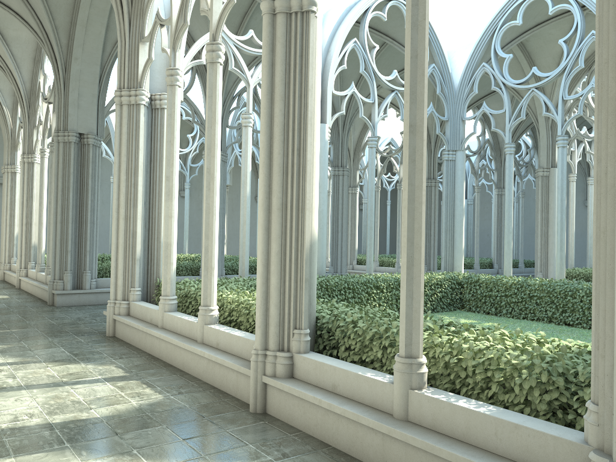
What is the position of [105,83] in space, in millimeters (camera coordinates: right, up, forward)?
(-5000, 3633, 13177)

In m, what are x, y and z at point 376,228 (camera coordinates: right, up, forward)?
(2.95, 0.09, 22.83)

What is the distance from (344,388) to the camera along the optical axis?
4399 millimetres

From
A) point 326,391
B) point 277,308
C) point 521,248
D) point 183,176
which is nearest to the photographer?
point 326,391

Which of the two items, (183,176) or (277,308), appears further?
(183,176)

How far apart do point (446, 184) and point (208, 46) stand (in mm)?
8807

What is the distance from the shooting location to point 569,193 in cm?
1787

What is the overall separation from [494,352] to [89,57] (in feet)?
39.1

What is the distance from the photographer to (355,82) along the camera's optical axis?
1708 cm

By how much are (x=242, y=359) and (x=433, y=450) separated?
2.74 metres

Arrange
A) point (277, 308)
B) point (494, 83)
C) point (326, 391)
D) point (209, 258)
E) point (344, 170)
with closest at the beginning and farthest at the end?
point (326, 391), point (277, 308), point (209, 258), point (494, 83), point (344, 170)

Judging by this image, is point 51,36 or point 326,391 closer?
point 326,391

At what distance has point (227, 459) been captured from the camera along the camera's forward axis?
156 inches

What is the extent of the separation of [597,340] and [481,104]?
21.1m

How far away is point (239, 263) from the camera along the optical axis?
10.2m

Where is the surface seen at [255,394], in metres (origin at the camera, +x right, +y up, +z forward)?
(-0.49, -1.55, 5.05)

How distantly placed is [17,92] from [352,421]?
635 inches

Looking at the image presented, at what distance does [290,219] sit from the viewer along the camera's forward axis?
5066 mm

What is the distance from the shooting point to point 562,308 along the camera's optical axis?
1052 cm

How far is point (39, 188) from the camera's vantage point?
1502 cm

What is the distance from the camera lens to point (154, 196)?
29.5 ft

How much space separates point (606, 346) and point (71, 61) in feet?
41.7

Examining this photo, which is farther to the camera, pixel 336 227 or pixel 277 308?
pixel 336 227
